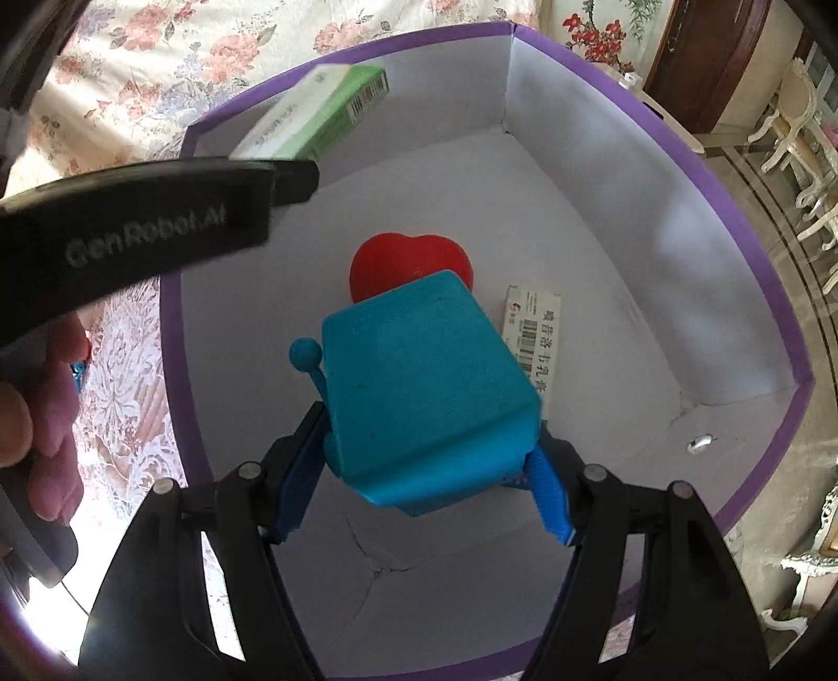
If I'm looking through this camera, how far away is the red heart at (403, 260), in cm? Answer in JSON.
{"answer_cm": 16.8}

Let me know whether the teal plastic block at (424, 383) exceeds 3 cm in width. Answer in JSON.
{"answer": true}

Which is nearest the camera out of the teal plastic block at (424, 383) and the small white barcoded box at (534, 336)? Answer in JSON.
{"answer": "teal plastic block"}

